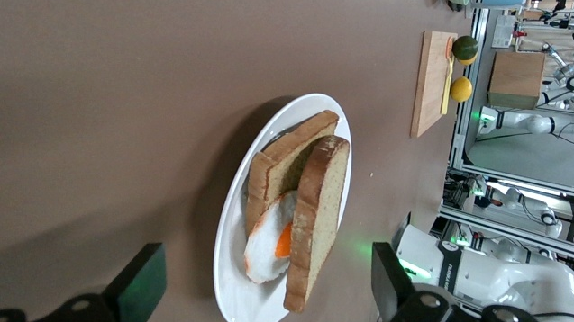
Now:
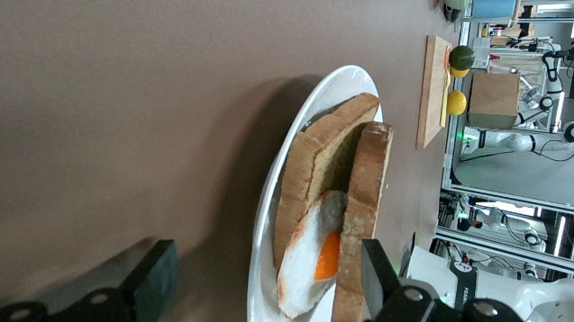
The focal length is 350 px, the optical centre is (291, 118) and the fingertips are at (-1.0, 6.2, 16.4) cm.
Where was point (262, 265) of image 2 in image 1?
[234, 244]
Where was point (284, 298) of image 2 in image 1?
[250, 269]
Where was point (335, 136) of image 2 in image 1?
[289, 153]
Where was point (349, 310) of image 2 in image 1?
[298, 280]
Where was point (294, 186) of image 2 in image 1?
[255, 190]
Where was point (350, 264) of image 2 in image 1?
[298, 248]
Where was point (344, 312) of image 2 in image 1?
[294, 281]
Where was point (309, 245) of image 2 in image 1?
[269, 232]
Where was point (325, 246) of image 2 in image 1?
[284, 233]
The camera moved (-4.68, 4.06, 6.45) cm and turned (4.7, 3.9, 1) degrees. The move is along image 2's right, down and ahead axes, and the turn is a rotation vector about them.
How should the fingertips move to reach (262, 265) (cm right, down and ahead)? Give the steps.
In image 1: (234, 244)
Lens distortion: small
Without the rotation = (234, 244) rotated by (-4.7, -3.9, -1) degrees = (209, 281)
Parallax in x = 209 − 262 = -53 px
Pixels from centre = 209 − 291 = -82 px
Depth = (focal length × move right − pixels from centre × move ahead) ÷ parallax = (350 × (-4.68) − (-82) × 6.45) ÷ (-53) = (-1638 − (-528.9)) ÷ (-53) = -1109.1 ÷ (-53) = 20.9 cm
Right of the camera = (x − centre x) × depth ÷ focal length = (262 − 291) × 20.9 ÷ 350 = -1.7 cm
Down from the camera = (y − centre y) × depth ÷ focal length = (265 − 118) × 20.9 ÷ 350 = 8.8 cm
From the fingertips = (right, down, depth) − fingertips = (-1.7, 8.8, 20.9) − (-1.0, 6.2, 16.4) = (-0.7, 2.6, 4.5) cm
If I closed now, would that point be between the fingertips? no
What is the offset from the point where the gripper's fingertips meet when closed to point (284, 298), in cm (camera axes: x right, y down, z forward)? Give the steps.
In image 1: (250, 269)
Lens distortion: small
Without the rotation = (250, 269) rotated by (-4.7, -3.9, -1) degrees = (226, 307)
Parallax in x = 226 − 284 = -58 px
Pixels from centre = 226 − 291 = -65 px
Depth = (focal length × move right − pixels from centre × move ahead) ÷ parallax = (350 × (-4.68) − (-65) × 6.45) ÷ (-58) = (-1638 − (-419.25)) ÷ (-58) = -1218.75 ÷ (-58) = 21.0 cm
Right of the camera = (x − centre x) × depth ÷ focal length = (284 − 291) × 21.0 ÷ 350 = -0.4 cm
Down from the camera = (y − centre y) × depth ÷ focal length = (298 − 118) × 21.0 ÷ 350 = 10.8 cm
From the fingertips = (right, down, depth) − fingertips = (-0.4, 10.8, 21.0) − (-1.0, 6.2, 16.4) = (0.6, 4.6, 4.6) cm
If I closed now, would that point be between the fingertips? no
